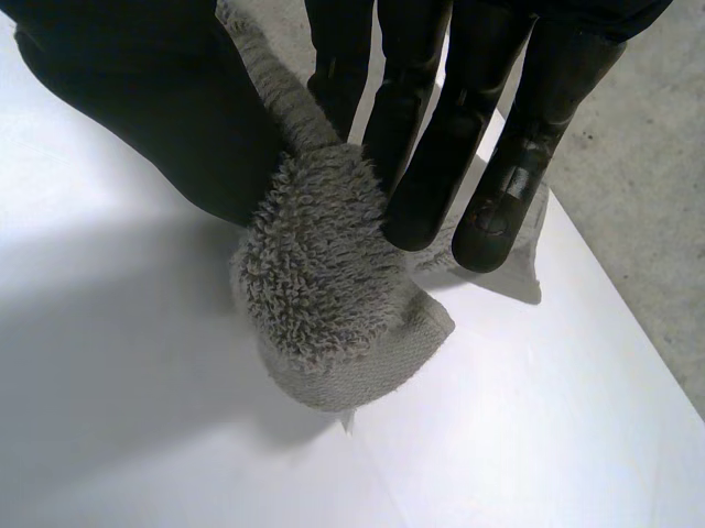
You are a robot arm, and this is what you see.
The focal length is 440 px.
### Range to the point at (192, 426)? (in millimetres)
Roughly 138 millimetres

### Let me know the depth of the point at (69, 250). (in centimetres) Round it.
Roughly 14 centimetres

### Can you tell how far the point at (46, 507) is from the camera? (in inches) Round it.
Roughly 4 inches

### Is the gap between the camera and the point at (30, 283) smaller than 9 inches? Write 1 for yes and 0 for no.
1

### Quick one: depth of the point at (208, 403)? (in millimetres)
Roughly 146 millimetres

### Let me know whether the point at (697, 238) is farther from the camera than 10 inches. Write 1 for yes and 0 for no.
1

